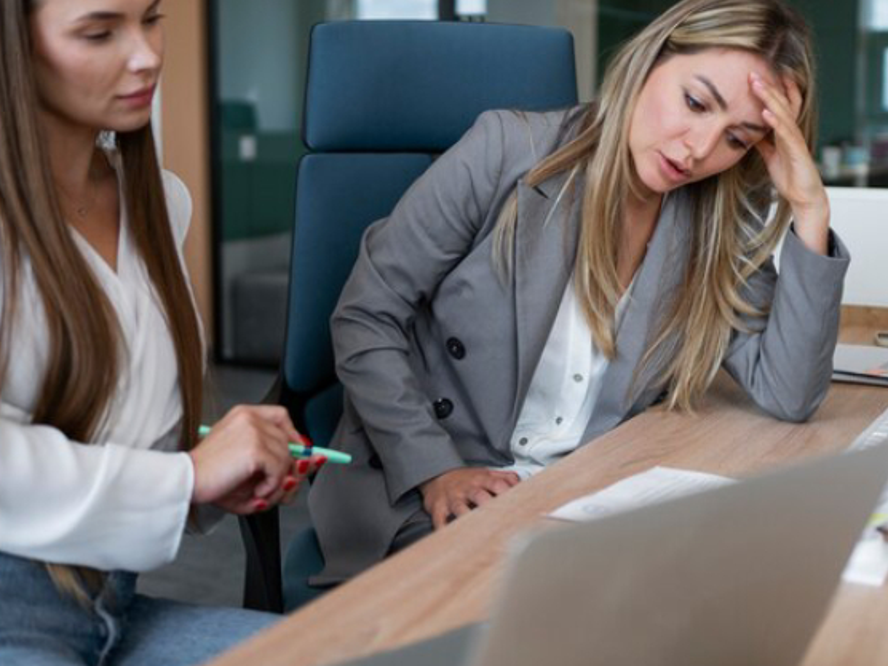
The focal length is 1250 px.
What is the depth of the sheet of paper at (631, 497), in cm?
113.7
